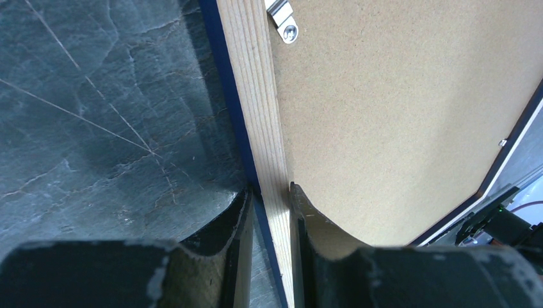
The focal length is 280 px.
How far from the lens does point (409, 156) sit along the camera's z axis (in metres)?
0.210

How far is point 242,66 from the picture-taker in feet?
0.316

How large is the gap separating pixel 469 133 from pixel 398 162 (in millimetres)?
96

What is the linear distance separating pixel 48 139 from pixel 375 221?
9.35 inches

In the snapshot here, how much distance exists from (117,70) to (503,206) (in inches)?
28.94

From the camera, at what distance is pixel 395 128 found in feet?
0.585

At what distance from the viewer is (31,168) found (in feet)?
0.299

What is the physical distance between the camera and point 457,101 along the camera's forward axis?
0.201 meters

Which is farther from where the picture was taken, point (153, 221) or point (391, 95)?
point (391, 95)

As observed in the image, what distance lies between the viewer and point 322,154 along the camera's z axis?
0.509 ft

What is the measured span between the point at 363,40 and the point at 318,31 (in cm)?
2.7

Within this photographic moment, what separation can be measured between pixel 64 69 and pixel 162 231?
0.084 meters

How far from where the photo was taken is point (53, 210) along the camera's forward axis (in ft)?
0.337

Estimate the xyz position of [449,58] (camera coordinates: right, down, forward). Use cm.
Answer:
(10.4, -5.8, 16.5)

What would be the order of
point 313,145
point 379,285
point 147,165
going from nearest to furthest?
point 379,285 → point 147,165 → point 313,145

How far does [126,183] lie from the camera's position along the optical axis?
112 mm

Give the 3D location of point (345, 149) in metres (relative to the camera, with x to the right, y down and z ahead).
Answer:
(0.040, -0.004, 0.163)

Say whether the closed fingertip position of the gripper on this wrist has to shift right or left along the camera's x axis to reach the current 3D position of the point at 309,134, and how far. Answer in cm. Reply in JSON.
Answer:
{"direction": "right", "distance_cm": 1.9}

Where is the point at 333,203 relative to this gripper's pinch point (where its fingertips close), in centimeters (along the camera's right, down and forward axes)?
(4.2, 1.5, 4.4)

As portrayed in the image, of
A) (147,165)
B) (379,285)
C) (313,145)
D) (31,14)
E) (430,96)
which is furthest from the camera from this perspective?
(430,96)

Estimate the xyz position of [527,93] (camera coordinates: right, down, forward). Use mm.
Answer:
(249, -61, 273)

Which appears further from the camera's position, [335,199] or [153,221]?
[335,199]

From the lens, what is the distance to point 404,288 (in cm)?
3.0

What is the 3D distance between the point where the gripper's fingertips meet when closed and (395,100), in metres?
0.087

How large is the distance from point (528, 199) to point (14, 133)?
1065 millimetres

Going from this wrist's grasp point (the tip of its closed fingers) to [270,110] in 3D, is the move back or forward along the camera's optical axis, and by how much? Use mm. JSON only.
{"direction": "back", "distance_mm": 36}

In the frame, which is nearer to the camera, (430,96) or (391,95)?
(391,95)
